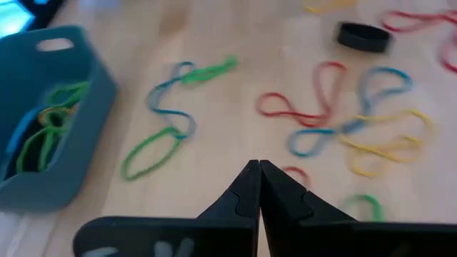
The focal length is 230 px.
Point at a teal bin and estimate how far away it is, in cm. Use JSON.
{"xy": [37, 71], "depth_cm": 31.2}
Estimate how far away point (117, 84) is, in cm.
32.3
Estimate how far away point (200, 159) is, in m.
0.236
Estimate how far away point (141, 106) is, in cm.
29.3
